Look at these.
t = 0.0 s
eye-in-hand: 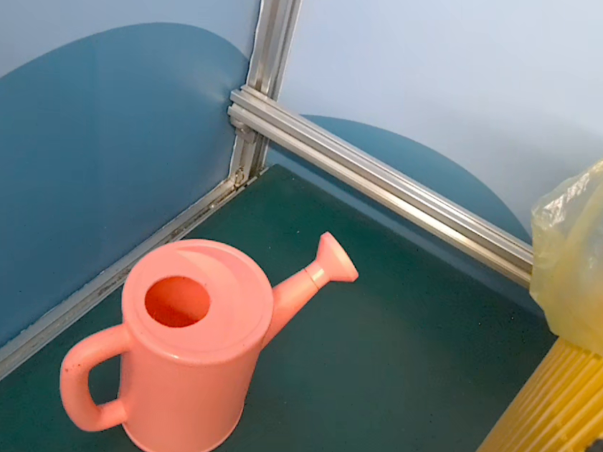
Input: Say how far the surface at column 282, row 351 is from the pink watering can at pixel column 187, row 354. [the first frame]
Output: roughly 16.6cm
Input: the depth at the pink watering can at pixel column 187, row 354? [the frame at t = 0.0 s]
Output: Roughly 28.8cm from the viewpoint.
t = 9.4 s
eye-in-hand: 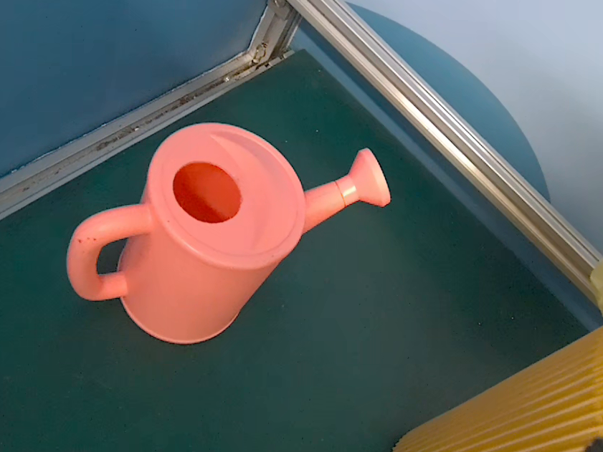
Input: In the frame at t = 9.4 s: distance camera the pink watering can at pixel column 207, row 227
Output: 26.7cm, roughly.
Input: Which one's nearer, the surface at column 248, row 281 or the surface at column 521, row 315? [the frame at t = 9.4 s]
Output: The surface at column 248, row 281, by the look of it.
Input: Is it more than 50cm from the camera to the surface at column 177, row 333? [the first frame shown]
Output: No.
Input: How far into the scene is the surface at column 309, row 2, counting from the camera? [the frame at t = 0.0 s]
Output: The surface at column 309, row 2 sits about 50.2cm away.
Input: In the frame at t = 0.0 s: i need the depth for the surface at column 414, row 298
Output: Roughly 53.2cm from the viewpoint.
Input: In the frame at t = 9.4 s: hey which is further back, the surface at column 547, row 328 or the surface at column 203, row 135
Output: Probably the surface at column 547, row 328.
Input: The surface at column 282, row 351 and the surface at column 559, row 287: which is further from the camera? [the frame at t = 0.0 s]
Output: the surface at column 282, row 351
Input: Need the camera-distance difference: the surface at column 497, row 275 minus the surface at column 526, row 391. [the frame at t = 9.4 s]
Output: About 27.6cm further away.
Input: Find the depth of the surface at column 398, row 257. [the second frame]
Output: 48.5cm from the camera.
